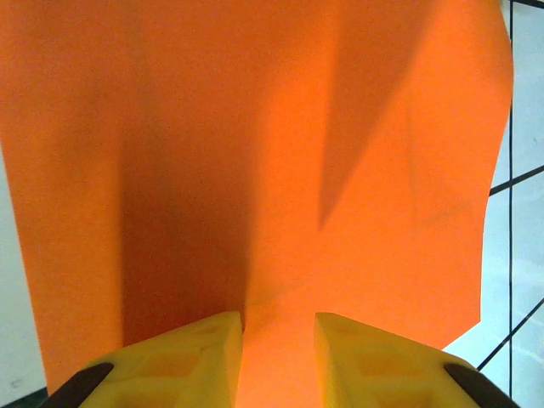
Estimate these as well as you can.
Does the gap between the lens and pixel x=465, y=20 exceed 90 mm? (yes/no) yes
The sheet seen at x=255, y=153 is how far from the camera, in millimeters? 95 mm
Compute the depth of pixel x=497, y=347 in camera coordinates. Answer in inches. 8.1 in
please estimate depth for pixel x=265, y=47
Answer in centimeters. 9.3 cm
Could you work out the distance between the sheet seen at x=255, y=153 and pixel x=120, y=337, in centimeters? 5.8 cm
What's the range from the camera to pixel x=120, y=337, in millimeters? 79 mm
